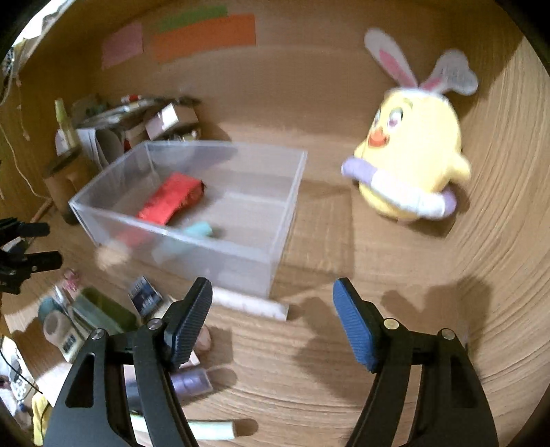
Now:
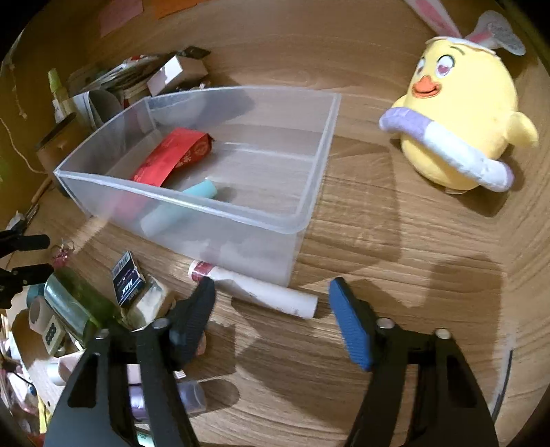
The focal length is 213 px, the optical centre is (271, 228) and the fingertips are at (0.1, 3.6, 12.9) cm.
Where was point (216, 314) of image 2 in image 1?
[216, 320]
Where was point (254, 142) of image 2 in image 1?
[238, 188]
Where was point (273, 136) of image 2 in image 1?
[254, 183]
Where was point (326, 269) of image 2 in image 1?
[296, 286]
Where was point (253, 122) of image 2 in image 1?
[237, 169]
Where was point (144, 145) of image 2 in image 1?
[145, 185]
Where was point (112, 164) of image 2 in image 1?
[117, 199]
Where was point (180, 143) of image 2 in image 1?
[179, 189]
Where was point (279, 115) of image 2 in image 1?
[259, 167]
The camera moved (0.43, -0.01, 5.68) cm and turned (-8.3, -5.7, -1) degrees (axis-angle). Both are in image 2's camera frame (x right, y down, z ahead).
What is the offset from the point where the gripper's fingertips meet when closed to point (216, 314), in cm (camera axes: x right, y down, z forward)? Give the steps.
Match in image 1: (216, 320)
Lens distortion: too large to triangulate
Depth: about 12.4 cm
Right of the camera: about -3.5 cm
Down from the camera: about 5.5 cm
Offset = (right, down, depth) - fingertips = (-3.5, 5.5, 12.4) - (0.1, 3.6, 12.9) = (-3.6, 1.9, -0.5) cm
Would closing now pinch that exact spot? maybe
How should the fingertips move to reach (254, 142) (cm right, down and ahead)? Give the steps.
Match in image 1: (238, 188)
Lens distortion: too large to triangulate
Depth: about 22.9 cm
Right of the camera: about -1.9 cm
Down from the camera: about -9.8 cm
Offset = (right, down, depth) - fingertips = (-1.9, -9.8, 22.9) - (0.1, 3.6, 12.9) = (-2.0, -13.4, 10.0) cm
Would closing now pinch that exact spot? no
